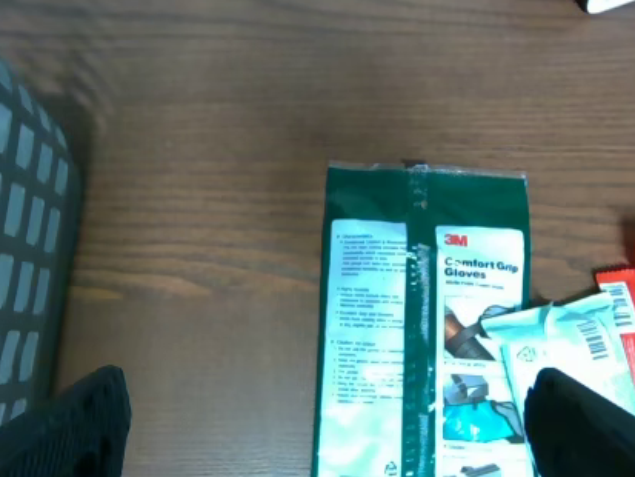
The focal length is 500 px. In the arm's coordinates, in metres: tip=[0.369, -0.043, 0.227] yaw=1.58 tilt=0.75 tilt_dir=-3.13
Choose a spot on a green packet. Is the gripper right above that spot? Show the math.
Green packet: pixel (420, 343)
Going straight down, the gripper lands at: (321, 376)
Error right in the image: about 0.062 m
Error up in the image: about 0.020 m
Image right, in the arm's axes = (cos(yaw), sin(yaw)) = (cos(1.58), sin(1.58)) = (-0.009, 1.000)
Image up, in the arm's axes = (-sin(yaw), cos(yaw)) = (-1.000, -0.009)
Move = error right * image right + error up * image up = 0.062 * (-0.009, 1.000) + 0.020 * (-1.000, -0.009) = (-0.021, 0.062) m
Target = tip + move = (0.369, -0.043) + (-0.021, 0.062) = (0.348, 0.019) m
Length of the move = sqrt((-0.021)^2 + 0.062^2) = 0.065 m
Lined up (within 0.02 m)? 0.065 >= 0.02, so no
